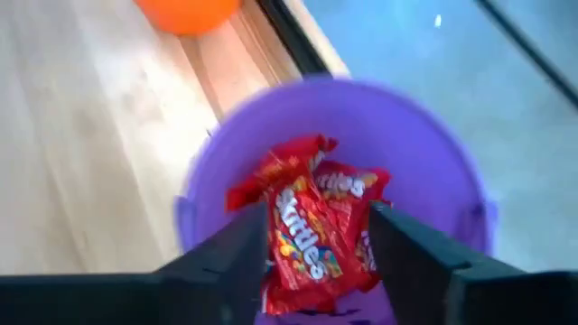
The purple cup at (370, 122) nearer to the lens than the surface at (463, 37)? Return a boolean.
True

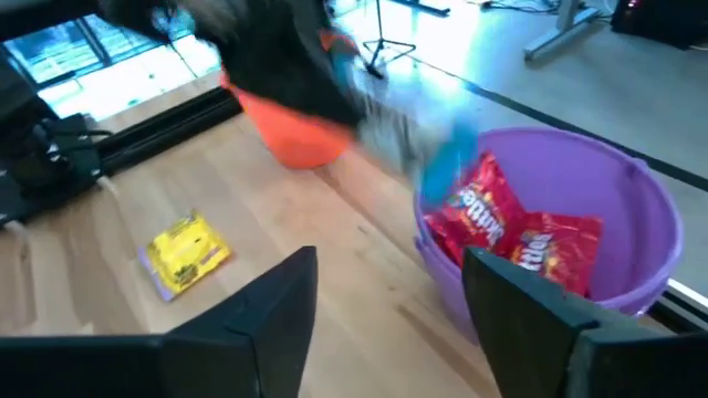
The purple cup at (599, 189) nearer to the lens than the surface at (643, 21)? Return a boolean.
True

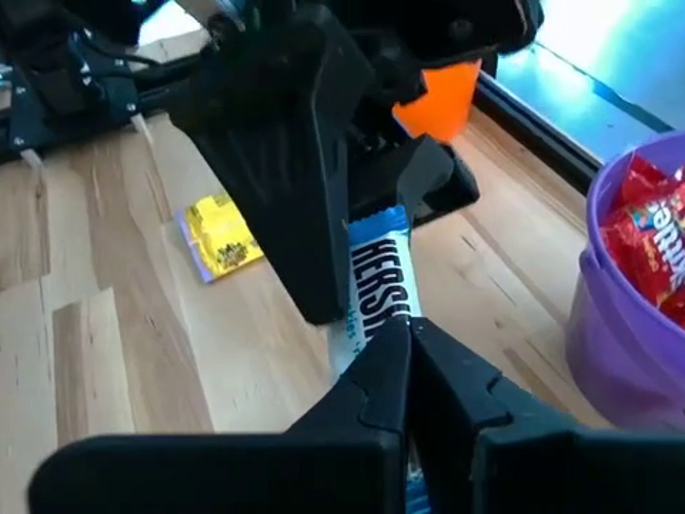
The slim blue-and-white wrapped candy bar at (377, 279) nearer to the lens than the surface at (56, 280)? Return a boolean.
True

